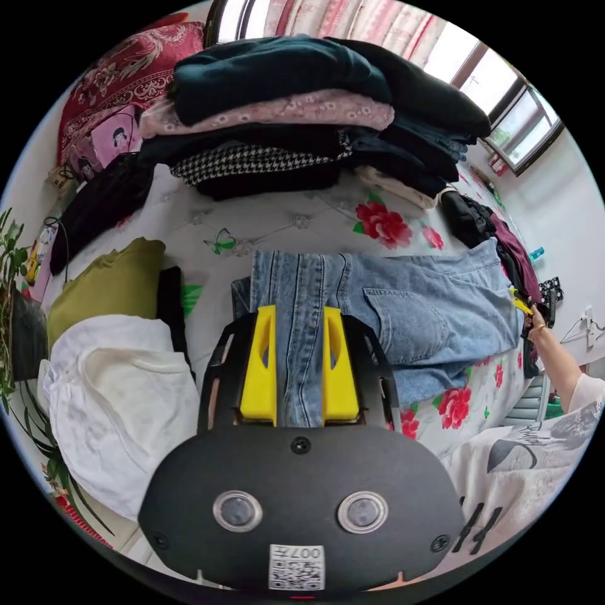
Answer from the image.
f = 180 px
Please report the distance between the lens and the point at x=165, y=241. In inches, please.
Roughly 13.7 in from the viewpoint.

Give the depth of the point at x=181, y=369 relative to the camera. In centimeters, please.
Somewhere near 21.9 cm.

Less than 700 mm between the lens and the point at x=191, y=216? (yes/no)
Yes.

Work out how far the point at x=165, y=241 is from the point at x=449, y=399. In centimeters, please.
89.0 cm

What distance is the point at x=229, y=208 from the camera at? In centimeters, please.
I'd estimate 40.2 cm.

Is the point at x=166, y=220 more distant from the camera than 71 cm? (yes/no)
No.

